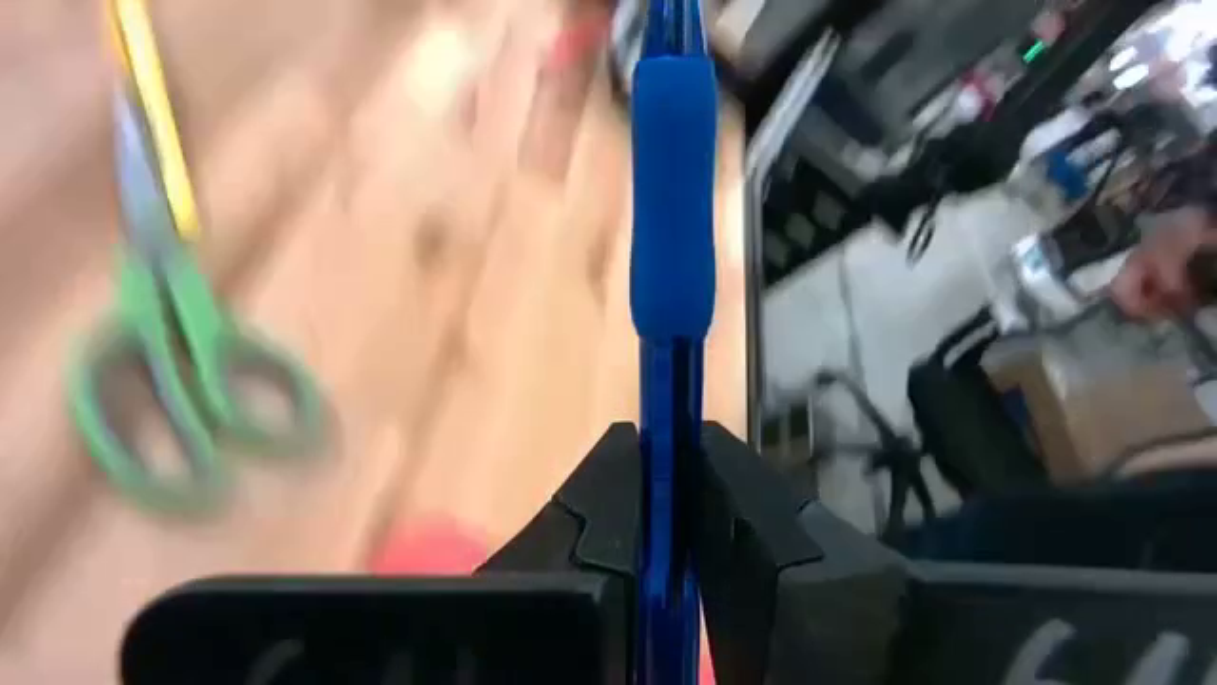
Query: If a scanner moves across this frame right to left, which of the thicker blue grip sleeve @ [674, 101] or the scissors @ [172, 332] gets scanned earlier?
(A) the thicker blue grip sleeve (B) the scissors
Result: A
Query: If the scissors @ [172, 332] is to end up where the thicker blue grip sleeve @ [674, 101] is now, must it go left or right in the camera view?
(A) left (B) right
Result: B
Query: Suppose both were swapped for identical balls at the same spots. Which ball would appear tinier, the thicker blue grip sleeve @ [674, 101] or the scissors @ [172, 332]?
(A) the thicker blue grip sleeve (B) the scissors
Result: B
Query: Scanning the photo bottom row first and moving up, which gets encountered earlier, the scissors @ [172, 332] or the thicker blue grip sleeve @ [674, 101]?
(A) the thicker blue grip sleeve (B) the scissors
Result: B
